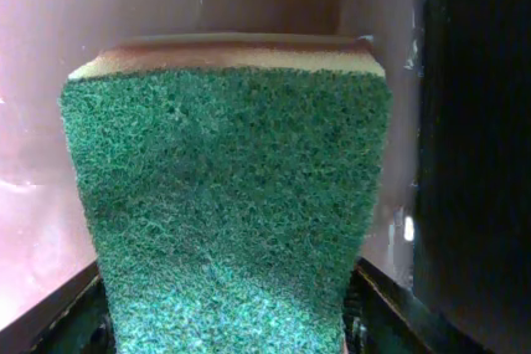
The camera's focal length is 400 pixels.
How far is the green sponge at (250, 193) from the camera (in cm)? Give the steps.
Actual span ~ 5.2 cm
Edge pixels: (80, 193), (375, 193)
Apparent span = 375 - 80 = 295 px
Depth = focal length * actual span / apparent span = 400 * 5.2 / 295 = 7.1 cm
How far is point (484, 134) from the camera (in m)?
0.071
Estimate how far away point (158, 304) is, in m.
0.081
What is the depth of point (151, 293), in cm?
8.0
